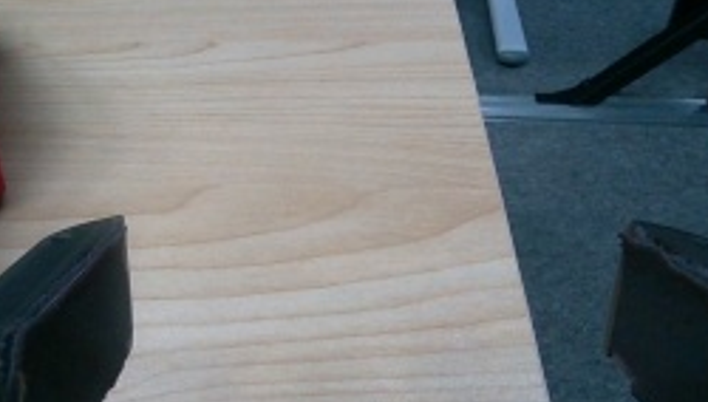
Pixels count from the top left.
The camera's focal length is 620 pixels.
Given the surface at 397,338 and the surface at 414,191, return the one farther from the camera.
=> Comparing how far the surface at 397,338 and the surface at 414,191 are from the camera, the farther is the surface at 414,191.
For the log: distance between the surface at 103,329 and the surface at 550,111?
=> As the crow flies, the surface at 103,329 to the surface at 550,111 is 1338mm.
In this picture, how far from the camera is the surface at 140,318?
=> Measured from the camera, the surface at 140,318 is 154mm away.
Can you tell if the surface at 437,66 is more than 510mm away from the camera?
=> No.
Which is nearest the camera out of the surface at 103,329 and the surface at 157,338?
=> The nearer to the camera, of the surface at 103,329 and the surface at 157,338, is the surface at 103,329.
